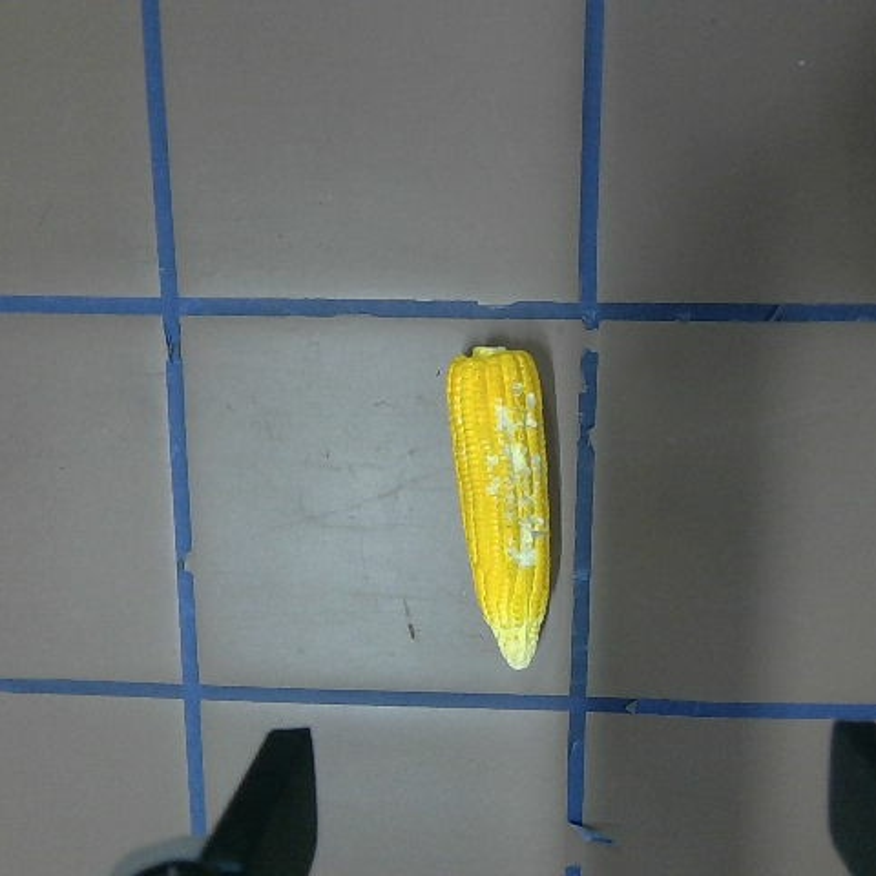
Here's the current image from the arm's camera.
Centering the tool tip on the corn at (491,384) calls for a sideways translation of 1.7 cm to the left.
Only counting the approach direction, the corn at (491,384) is forward of the fingertip plane by 30.1 cm.
